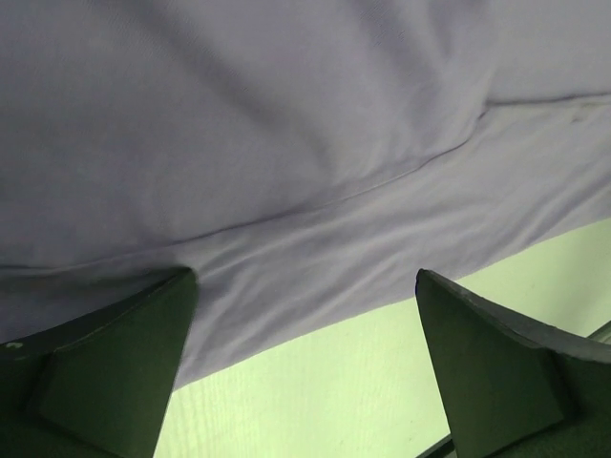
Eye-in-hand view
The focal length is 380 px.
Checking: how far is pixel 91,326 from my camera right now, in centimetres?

Approximately 9.0 cm.

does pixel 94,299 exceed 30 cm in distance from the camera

no

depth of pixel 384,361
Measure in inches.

That's 10.2 in.

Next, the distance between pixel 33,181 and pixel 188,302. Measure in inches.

roughly 2.5 in

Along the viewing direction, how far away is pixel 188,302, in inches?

Depth: 5.6 in.

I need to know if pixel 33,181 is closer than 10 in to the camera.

yes

